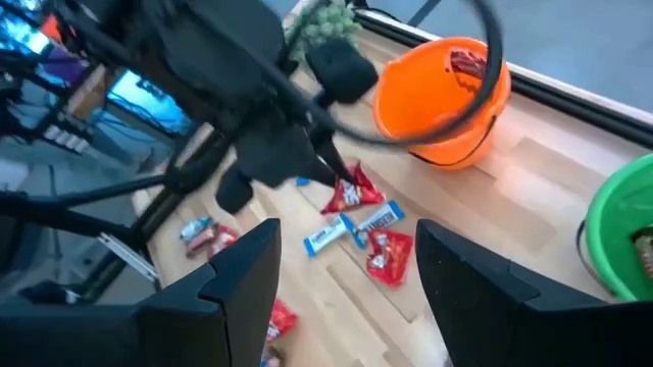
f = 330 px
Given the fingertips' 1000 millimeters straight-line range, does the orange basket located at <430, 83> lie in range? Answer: Yep.
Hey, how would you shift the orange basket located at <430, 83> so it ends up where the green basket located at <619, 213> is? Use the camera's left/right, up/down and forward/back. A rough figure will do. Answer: 132 millimeters right, then 178 millimeters down, then 173 millimeters back.
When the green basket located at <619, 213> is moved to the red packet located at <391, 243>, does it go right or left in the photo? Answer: Left.
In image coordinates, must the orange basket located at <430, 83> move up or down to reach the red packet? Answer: Down.
